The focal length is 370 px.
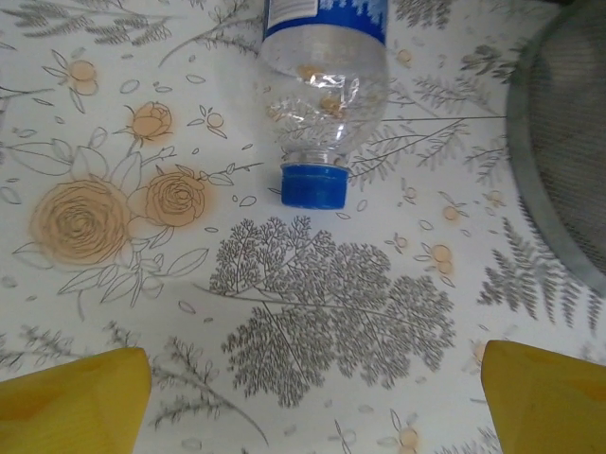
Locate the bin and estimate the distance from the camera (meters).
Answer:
(563, 142), 0.190 meters

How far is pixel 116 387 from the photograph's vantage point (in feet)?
0.265

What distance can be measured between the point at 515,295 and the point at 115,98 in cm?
23.7

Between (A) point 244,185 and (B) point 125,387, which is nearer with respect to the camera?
(B) point 125,387

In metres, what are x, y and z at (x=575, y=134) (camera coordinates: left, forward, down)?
(-0.135, 0.183, -0.047)

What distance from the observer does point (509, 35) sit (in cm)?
23.9

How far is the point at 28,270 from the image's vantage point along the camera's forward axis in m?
0.155

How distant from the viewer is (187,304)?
0.552 feet

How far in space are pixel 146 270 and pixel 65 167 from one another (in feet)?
0.192

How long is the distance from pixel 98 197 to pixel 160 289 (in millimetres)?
51

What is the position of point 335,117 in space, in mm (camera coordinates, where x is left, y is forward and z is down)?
(-12, 156, -47)

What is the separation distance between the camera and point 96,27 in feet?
0.578

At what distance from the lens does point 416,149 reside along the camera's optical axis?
0.209 m

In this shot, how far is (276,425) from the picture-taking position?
0.170 meters

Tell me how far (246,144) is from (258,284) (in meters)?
0.070

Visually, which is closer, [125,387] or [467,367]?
[125,387]

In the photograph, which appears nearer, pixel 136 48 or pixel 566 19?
pixel 136 48

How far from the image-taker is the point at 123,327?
0.160 m
